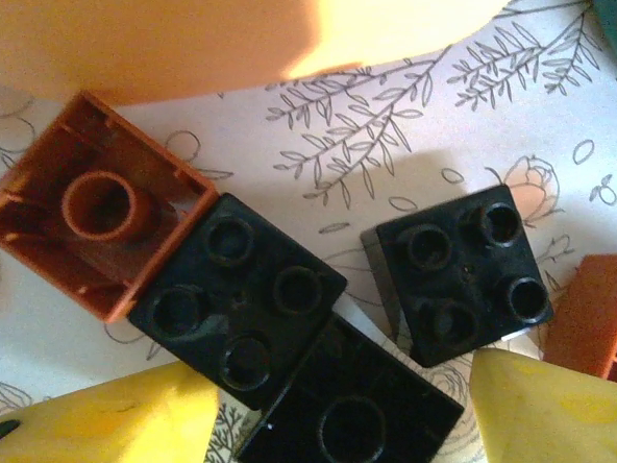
Input: To approach the upturned orange-brown brick @ 96,213 from the side away from the black brick @ 356,438, do I come in from the left or right, in the camera view?
Output: left
Input: If the upturned orange-brown brick @ 96,213 and the black brick @ 356,438 got mixed up and traded places, where would the upturned orange-brown brick @ 96,213 sit relative to the black brick @ 356,438 afterward, left or right?
Output: right
Input: Would it be wrong to say the part of the orange-yellow tray @ 153,25 is in the right half of the picture?
Output: yes
